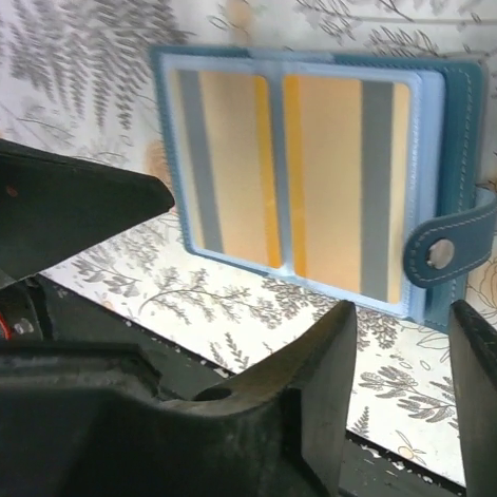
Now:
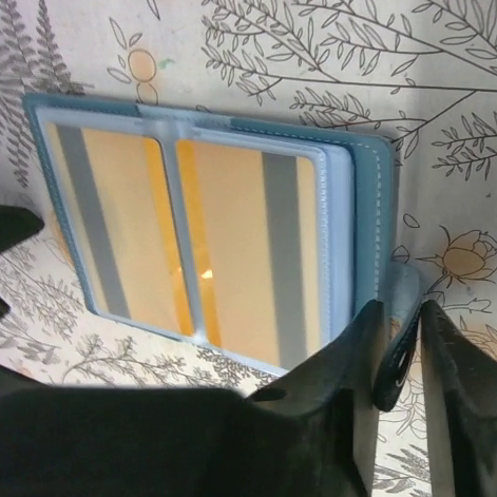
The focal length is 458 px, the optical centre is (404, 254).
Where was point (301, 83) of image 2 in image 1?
[377, 23]
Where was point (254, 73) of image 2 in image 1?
[337, 15]
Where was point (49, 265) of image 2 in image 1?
hidden
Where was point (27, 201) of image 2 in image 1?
[127, 141]
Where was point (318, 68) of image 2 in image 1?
[393, 7]
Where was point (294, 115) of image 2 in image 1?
[370, 53]
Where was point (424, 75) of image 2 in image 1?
[488, 10]
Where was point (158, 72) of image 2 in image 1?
[253, 18]
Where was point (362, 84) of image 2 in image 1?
[431, 21]
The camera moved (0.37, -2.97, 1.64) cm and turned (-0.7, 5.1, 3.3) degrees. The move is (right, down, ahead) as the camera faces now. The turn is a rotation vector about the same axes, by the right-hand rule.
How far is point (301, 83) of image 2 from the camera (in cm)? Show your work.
Match in image 1: (377, 23)
Lens distortion: small
With the camera's turn undone = (377, 23) rotated by (0.7, -5.1, -3.3) degrees = (322, 17)
Parallax in y = 17 - 83 = -66 px
Pixels from centre = 17 - 254 = -237 px
Depth = (focal length · move down - pixels from centre · move ahead) / parallax = (458 · (-2.97) - (-237) · 1.64) / (-66) = (-1360.26 - (-388.68)) / (-66) = -971.58 / (-66) = 14.7 cm
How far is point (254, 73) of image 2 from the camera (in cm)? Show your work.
Match in image 1: (337, 15)
Lens distortion: small
With the camera's turn undone = (337, 15) rotated by (0.7, -5.1, -3.3) degrees = (280, 9)
Parallax in y = 9 - 73 = -64 px
Pixels from centre = 9 - 254 = -245 px
Depth = (focal length · move down - pixels from centre · move ahead) / parallax = (458 · (-2.97) - (-245) · 1.64) / (-64) = (-1360.26 - (-401.8)) / (-64) = -958.46 / (-64) = 15.0 cm
